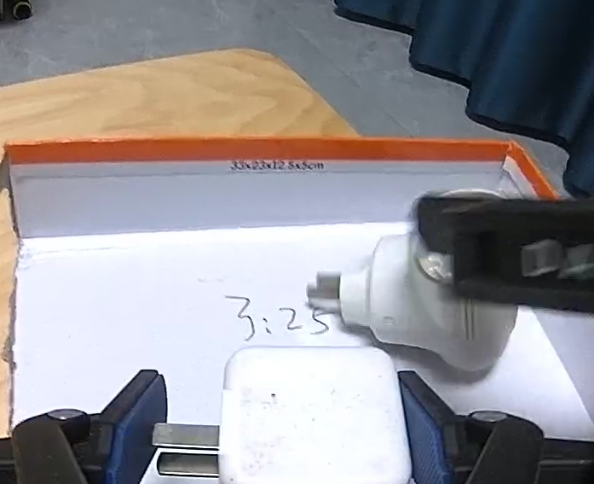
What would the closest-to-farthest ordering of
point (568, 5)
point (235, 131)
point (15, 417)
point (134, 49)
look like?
point (15, 417)
point (235, 131)
point (568, 5)
point (134, 49)

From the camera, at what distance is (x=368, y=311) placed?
8.89 inches

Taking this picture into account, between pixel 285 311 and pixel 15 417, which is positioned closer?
pixel 15 417

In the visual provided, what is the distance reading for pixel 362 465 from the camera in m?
0.121

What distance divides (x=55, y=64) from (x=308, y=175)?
0.944 metres

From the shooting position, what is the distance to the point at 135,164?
0.774ft

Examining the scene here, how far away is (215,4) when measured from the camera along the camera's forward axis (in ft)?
4.342

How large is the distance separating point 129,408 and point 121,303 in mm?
122

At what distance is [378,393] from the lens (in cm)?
13.4

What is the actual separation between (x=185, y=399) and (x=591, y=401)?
0.506ft

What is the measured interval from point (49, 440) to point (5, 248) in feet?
0.578

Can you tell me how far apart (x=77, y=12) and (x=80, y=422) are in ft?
4.170

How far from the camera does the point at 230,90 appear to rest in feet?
1.216

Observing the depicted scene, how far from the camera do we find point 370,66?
1.242 meters

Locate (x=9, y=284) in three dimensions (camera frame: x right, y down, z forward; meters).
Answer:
(-0.114, 0.017, 0.234)

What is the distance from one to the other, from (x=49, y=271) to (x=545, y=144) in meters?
1.098

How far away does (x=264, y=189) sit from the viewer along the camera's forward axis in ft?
0.850

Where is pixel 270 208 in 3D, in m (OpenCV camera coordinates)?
(-0.011, -0.014, 0.267)

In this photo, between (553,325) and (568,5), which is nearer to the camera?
(553,325)

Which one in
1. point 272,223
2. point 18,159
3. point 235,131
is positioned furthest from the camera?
point 235,131

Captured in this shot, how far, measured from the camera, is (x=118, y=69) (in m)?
0.361

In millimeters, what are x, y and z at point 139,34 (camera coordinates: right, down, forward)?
(-306, -405, 1167)

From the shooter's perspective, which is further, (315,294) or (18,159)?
(315,294)
